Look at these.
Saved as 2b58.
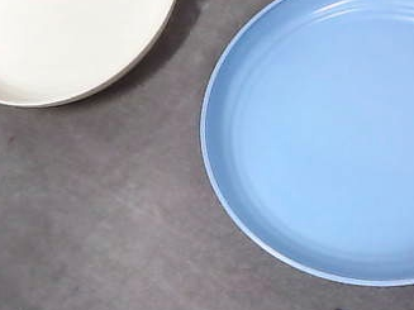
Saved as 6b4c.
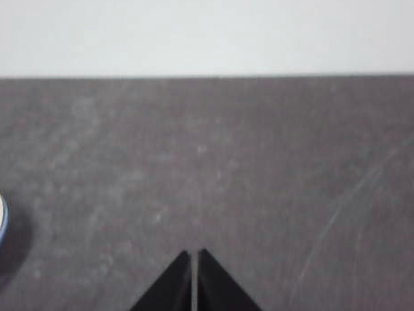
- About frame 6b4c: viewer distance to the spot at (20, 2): 66.7 centimeters.
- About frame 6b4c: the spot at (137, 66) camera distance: 71.3 centimeters.
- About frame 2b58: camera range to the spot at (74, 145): 40.2 centimeters.
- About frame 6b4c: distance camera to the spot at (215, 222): 35.1 centimeters.
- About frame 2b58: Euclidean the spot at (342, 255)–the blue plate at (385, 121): 8.8 centimeters.
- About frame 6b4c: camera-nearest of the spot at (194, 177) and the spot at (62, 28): The spot at (194, 177).
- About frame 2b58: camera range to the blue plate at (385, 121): 35.5 centimeters.
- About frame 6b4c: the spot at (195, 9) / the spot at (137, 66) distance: 13.9 centimeters.
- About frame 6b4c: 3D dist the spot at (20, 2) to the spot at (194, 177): 47.3 centimeters.
